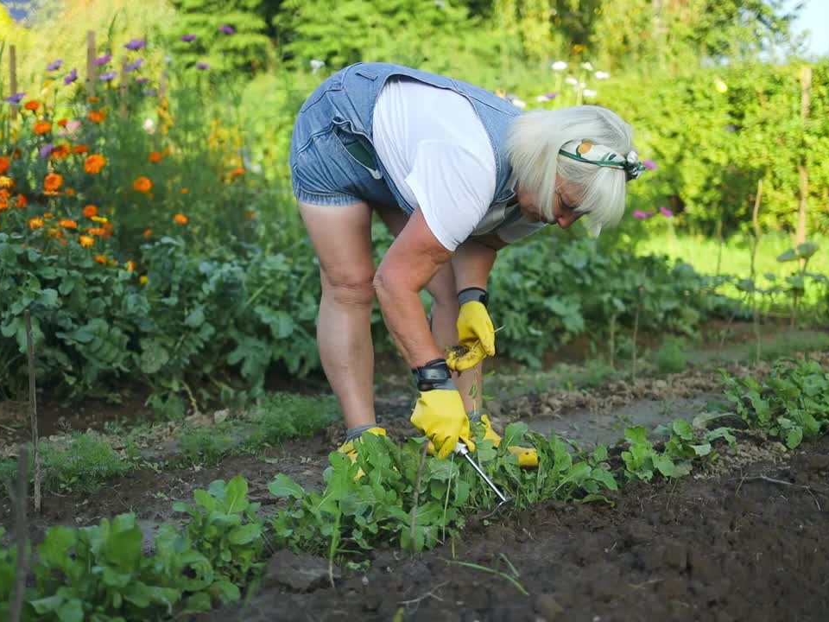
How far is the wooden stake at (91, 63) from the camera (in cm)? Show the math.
Endpoints: (91, 30), (91, 97)
Physical size ≈ 39.4 cm
Size in the image = 97 - 30 = 67 px
Focal length ≈ 910 px
Distance from the camera = focal length · physical size / size in the image = 910 · 39.4 / 67 = 535.1 cm
